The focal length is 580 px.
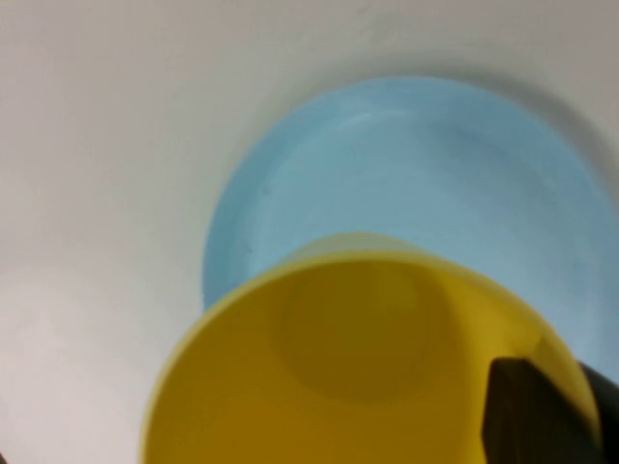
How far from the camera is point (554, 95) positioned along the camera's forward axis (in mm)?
293

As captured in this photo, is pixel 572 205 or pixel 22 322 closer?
pixel 572 205

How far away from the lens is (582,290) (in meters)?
0.285

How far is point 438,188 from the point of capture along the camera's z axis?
0.987ft

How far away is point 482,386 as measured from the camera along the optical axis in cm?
15.7

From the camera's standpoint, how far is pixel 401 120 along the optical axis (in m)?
0.307

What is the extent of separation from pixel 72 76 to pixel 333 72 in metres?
0.166

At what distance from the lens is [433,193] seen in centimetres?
30.1

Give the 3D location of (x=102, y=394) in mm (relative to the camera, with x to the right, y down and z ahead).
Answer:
(-120, 94, 354)

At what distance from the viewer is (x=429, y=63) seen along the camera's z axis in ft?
1.020

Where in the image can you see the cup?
[367, 367]

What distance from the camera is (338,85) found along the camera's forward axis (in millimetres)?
323

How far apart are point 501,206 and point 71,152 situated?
0.840 ft

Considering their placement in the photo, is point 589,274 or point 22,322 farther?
point 22,322

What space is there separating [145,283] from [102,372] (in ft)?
0.200

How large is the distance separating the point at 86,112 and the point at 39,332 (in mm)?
141

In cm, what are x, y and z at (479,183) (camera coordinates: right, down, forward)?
(9.0, -2.8, 29.6)
